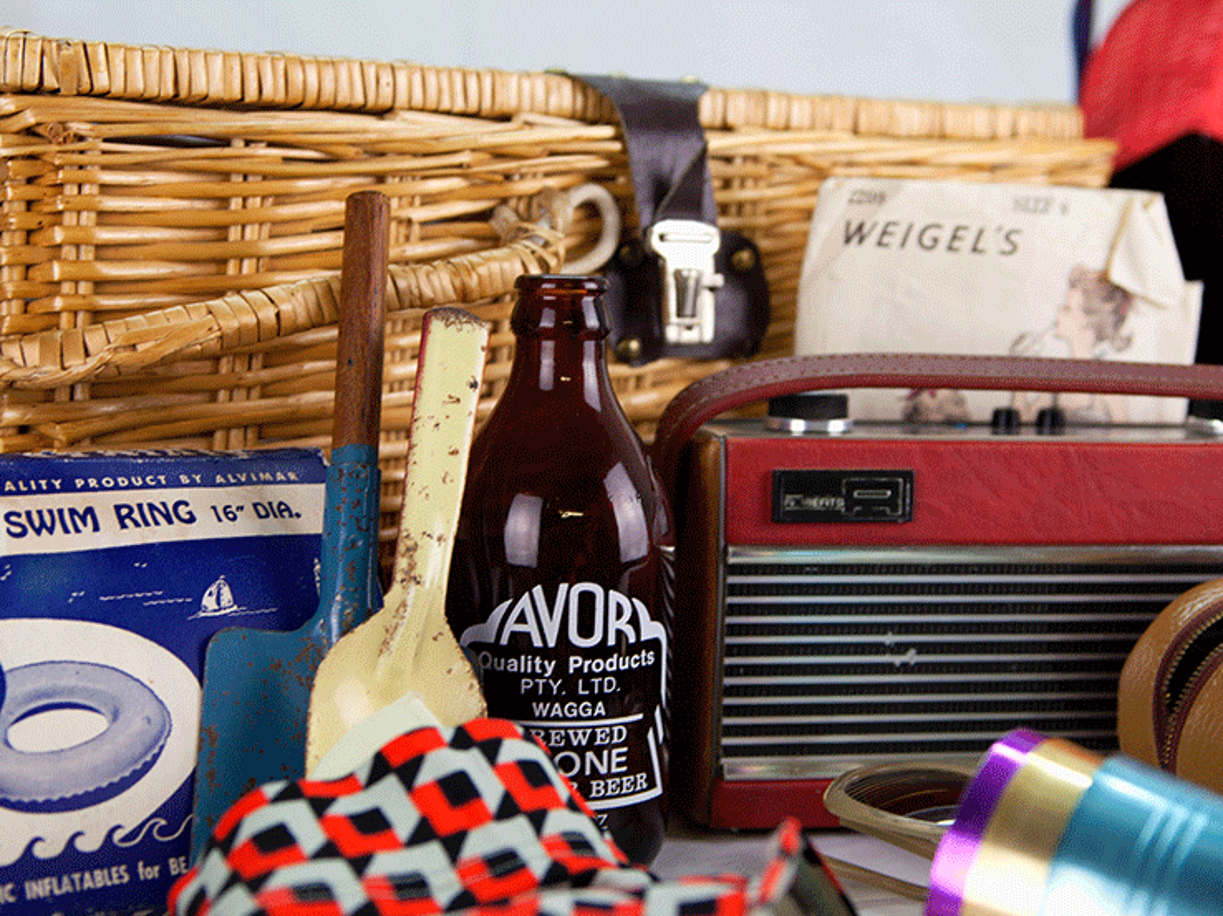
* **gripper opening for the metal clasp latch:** 2.6 cm
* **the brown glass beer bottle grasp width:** 7.3 cm
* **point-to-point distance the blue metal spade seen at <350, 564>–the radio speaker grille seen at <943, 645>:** 23.4 cm
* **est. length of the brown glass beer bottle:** 20.1 cm
